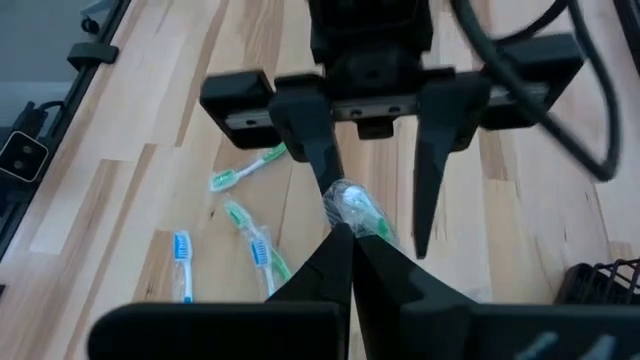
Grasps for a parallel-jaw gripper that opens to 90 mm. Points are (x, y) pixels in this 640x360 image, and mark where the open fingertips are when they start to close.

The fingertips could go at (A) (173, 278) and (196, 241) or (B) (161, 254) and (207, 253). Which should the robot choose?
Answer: B

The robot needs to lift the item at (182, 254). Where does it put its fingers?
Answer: [[167, 258], [203, 252]]

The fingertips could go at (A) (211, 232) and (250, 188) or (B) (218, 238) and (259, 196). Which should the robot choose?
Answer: B

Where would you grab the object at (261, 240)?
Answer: [[246, 251], [277, 238]]

